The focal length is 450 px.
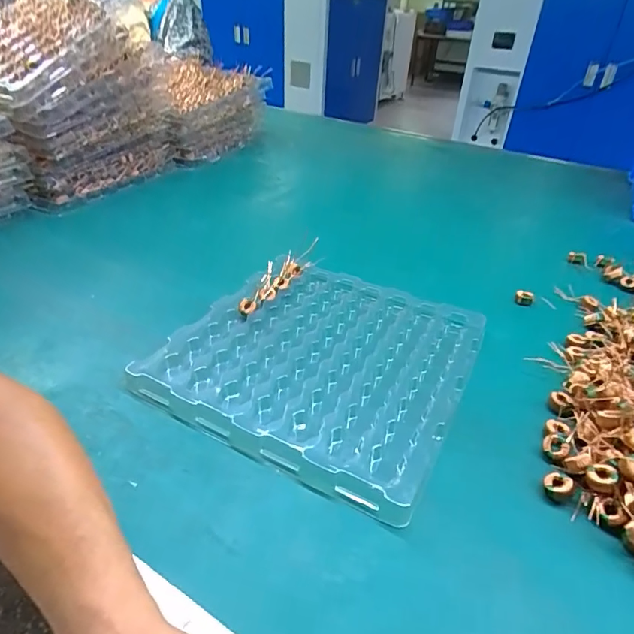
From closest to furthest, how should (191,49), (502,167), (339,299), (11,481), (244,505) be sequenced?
(11,481) < (244,505) < (339,299) < (502,167) < (191,49)

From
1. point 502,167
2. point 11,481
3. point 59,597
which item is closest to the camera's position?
point 59,597

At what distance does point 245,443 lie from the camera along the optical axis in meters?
0.382

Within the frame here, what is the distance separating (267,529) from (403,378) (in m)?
0.192

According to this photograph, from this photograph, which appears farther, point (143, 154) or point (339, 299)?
point (143, 154)

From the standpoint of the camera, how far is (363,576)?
0.997 ft

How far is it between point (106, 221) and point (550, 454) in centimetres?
72.1

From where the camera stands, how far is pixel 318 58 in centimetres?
238.5

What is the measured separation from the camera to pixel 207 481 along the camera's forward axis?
356mm

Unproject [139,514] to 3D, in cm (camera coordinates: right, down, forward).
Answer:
(-13.2, 14.6, 33.0)

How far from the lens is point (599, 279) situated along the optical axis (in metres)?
0.648

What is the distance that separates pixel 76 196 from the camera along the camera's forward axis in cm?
76.3

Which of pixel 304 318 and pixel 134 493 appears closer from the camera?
pixel 134 493

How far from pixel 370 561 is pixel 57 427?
0.779 ft

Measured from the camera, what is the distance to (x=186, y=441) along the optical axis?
0.386 metres

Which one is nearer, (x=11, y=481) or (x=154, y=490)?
(x=11, y=481)

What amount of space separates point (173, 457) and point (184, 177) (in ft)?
2.396

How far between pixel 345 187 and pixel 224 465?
41.60 inches

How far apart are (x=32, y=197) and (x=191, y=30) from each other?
3.368ft

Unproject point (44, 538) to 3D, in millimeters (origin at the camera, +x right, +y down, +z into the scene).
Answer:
(-148, 120, 242)

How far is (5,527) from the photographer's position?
0.259m

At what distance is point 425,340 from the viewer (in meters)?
0.481

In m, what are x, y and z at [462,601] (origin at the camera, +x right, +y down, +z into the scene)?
(0.097, 0.190, 0.297)
